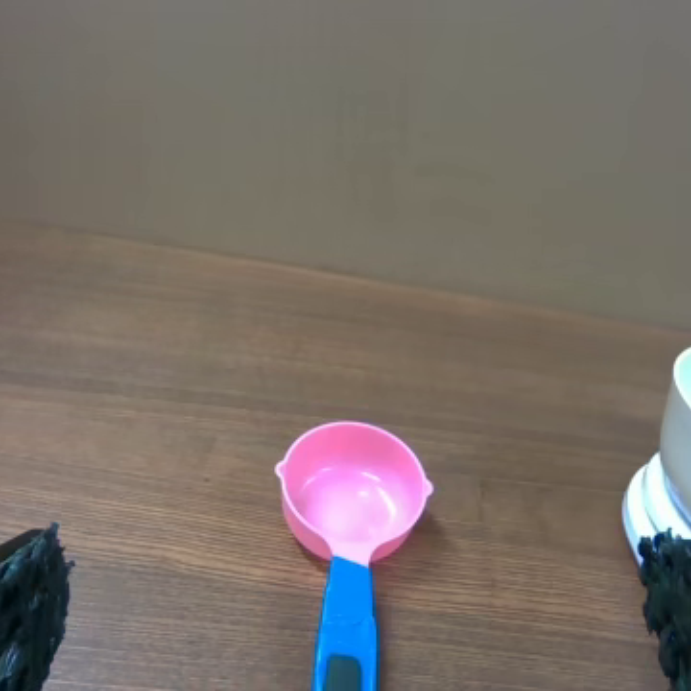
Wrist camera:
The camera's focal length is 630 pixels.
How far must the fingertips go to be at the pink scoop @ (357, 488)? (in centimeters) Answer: 25.2 centimeters away.
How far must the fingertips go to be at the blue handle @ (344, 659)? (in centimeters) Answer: 17.6 centimeters away.
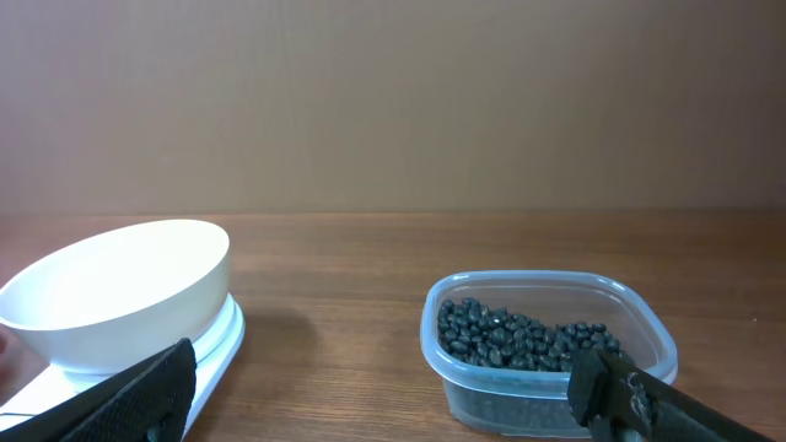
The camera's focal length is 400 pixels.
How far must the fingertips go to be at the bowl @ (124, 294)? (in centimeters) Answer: 36.9 centimeters away.
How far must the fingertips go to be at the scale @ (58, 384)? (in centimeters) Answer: 35.9 centimeters away.
